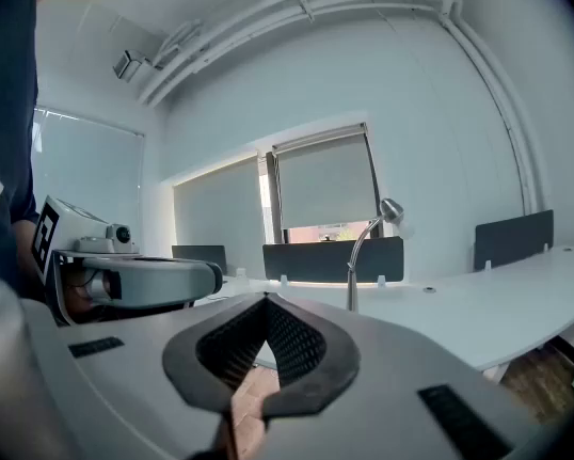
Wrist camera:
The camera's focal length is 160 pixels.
Judge whether the point at [145, 149] lies more than 2 feet away from the camera.
A. No
B. Yes

B. Yes

I need to know which of the point at [293, 169] and the point at [201, 203] is farther from the camera.
A. the point at [293, 169]
B. the point at [201, 203]

B. the point at [201, 203]

What's the depth of the point at [222, 74] in this frame?
A. 4 feet
B. 10 feet
C. 6 feet
D. 15 feet

A. 4 feet

Is the point at [146, 235] more distant from the camera than 9 feet?
A. No
B. Yes

A. No

